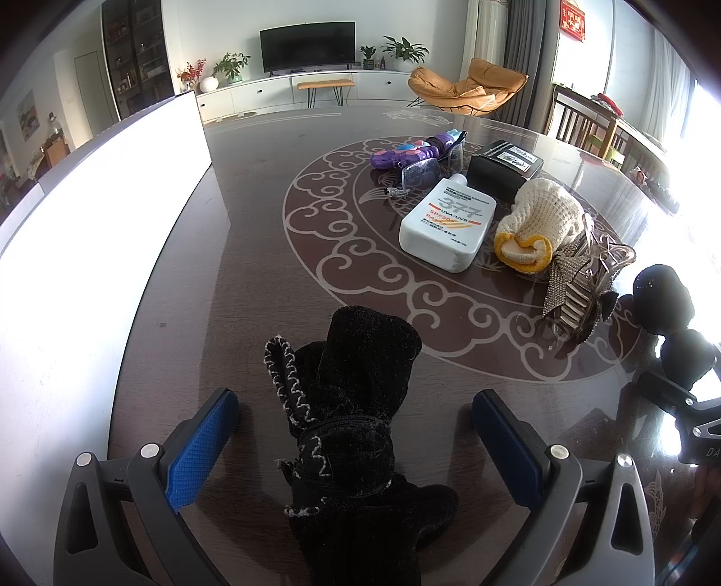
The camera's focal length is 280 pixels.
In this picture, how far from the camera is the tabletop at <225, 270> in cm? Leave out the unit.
16.4
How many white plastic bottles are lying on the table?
Just one.
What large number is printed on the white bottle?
377
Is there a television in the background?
Yes, against the far wall.
